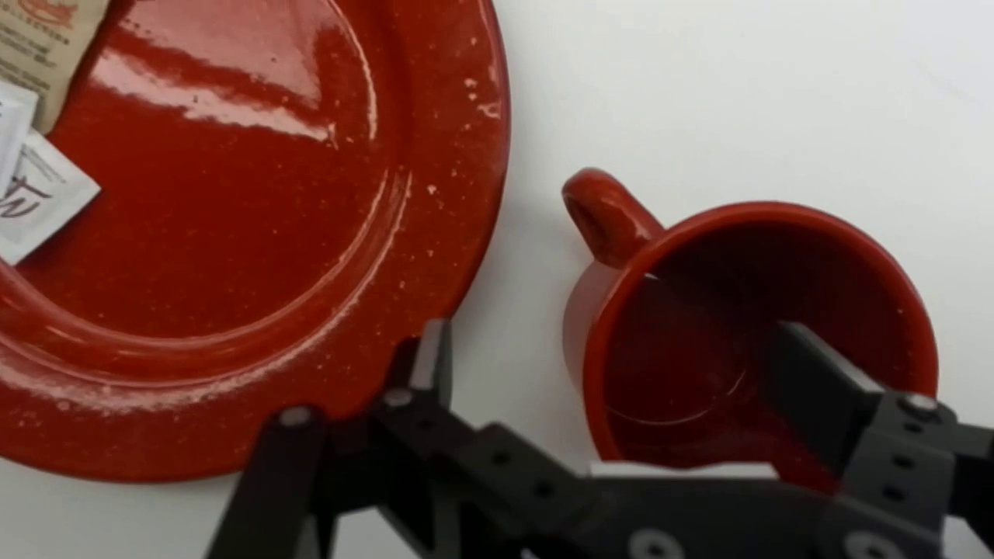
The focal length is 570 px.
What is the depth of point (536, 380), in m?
0.227
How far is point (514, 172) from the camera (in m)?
0.223
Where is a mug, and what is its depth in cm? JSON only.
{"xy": [682, 350], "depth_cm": 22.5}
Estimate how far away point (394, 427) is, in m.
0.106
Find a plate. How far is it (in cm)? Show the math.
Position in the image: (434, 210)
Endpoints: (50, 241), (489, 241)
Span in the image = 489 - 50 = 439 px
Physical span: about 16.7 cm
Depth = focal length * physical span / span in the image = 570 * 16.7 / 439 = 21.7 cm
